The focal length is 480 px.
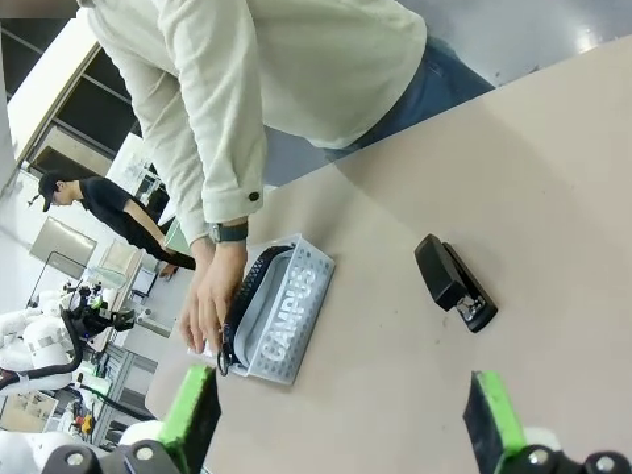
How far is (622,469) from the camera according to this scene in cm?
8.1

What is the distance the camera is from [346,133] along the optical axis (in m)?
0.83

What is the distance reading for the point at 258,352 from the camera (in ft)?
2.04

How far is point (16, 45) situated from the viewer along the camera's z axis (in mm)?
4903

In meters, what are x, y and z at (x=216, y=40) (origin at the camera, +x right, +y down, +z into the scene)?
(-0.126, -0.250, 0.562)

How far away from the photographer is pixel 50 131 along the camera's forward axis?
237.90 inches

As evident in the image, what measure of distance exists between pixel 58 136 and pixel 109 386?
5.10m

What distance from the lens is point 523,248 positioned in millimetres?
421

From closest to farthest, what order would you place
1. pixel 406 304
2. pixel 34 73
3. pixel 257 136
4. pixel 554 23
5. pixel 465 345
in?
1. pixel 465 345
2. pixel 406 304
3. pixel 257 136
4. pixel 554 23
5. pixel 34 73

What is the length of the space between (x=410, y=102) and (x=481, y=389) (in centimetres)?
70.9

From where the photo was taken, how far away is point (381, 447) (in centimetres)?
45.2

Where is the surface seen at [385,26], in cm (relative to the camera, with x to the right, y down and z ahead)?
(10.9, -32.9, 69.4)

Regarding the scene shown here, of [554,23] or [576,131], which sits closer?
[576,131]

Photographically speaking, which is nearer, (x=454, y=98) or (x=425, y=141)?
(x=425, y=141)

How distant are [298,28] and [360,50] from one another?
105mm

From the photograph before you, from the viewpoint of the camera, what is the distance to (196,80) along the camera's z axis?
1.914 feet

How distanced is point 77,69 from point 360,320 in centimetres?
651.4

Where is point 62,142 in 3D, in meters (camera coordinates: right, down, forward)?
(-3.655, -1.351, 6.128)

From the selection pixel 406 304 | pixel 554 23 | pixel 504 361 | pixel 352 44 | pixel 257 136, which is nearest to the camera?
pixel 504 361

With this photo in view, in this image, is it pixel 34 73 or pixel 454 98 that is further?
pixel 34 73

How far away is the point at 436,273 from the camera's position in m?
0.44

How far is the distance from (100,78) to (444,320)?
22.293 ft

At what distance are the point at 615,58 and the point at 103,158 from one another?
6.98m
